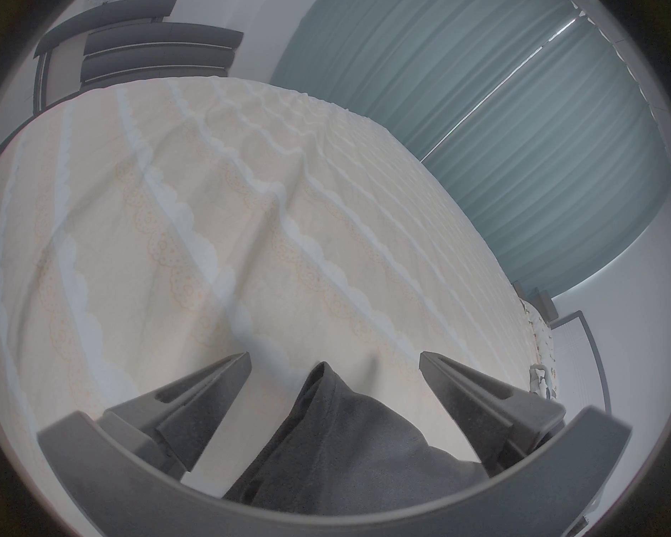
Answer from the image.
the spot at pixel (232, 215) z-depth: 12.2 cm
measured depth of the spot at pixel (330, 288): 14.2 cm
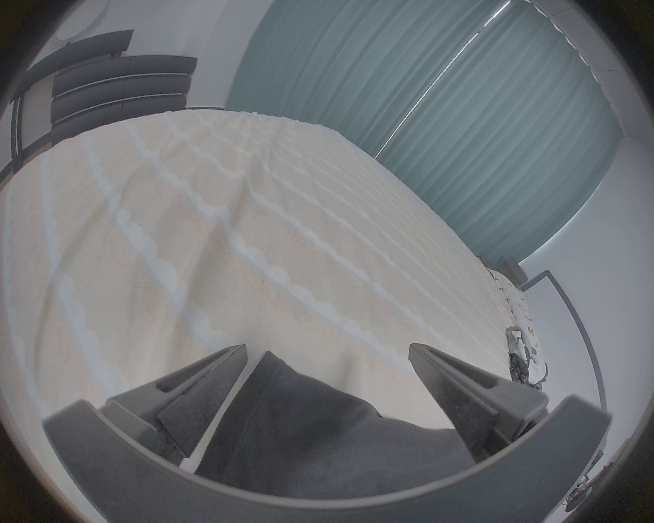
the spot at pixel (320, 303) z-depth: 17.4 cm
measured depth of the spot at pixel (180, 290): 10.0 cm
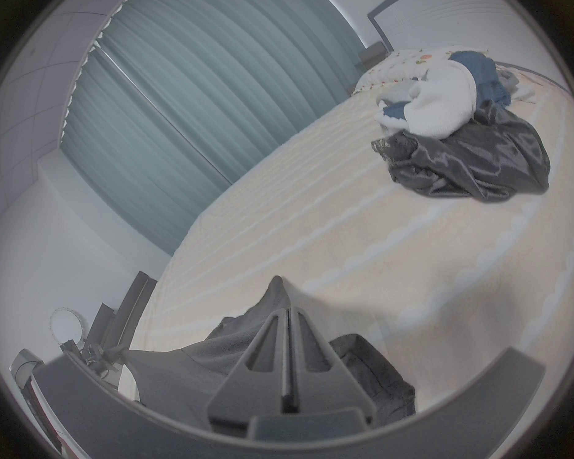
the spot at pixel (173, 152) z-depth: 121.4 cm
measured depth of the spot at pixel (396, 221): 16.4 cm
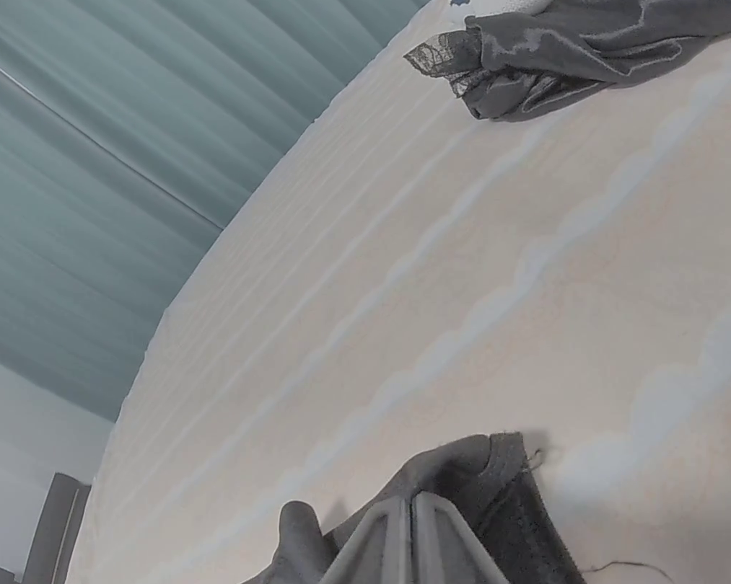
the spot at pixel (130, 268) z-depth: 160.8 cm
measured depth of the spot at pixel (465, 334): 15.4 cm
